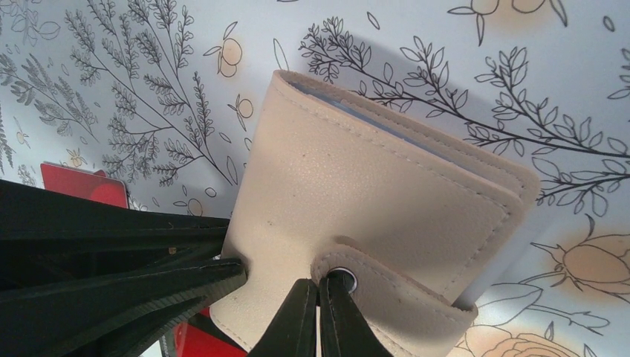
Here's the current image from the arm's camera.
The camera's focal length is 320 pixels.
**At what distance from the camera does the spot at [611, 222] appear? Report lengths in inches. Digits only.**
3.0

**How distant is the spot at [351, 204] from the spot at [611, 222]? Report lengths in inches. Digits only.**
2.4

**What distance is the spot at [460, 312] from the camera at? Report lengths in inches. Digits only.**
3.4

**Given 9 inches, is the spot at [324, 215] nearer the camera than that?**
yes

**Quick one: how much further out is the spot at [177, 163] than the spot at [375, 227]? Report lengths in inches. Digits only.**
2.2

**What's the distance from my viewpoint to the spot at [351, 204]? Report lengths in inches. Digits only.**
3.4

**Give me the depth of the spot at [270, 208]. Report lengths in inches. Digits only.**
3.9

**How far does the spot at [270, 208] sit from the spot at [460, 312]? Report lengths in inches. Digits only.**
2.4

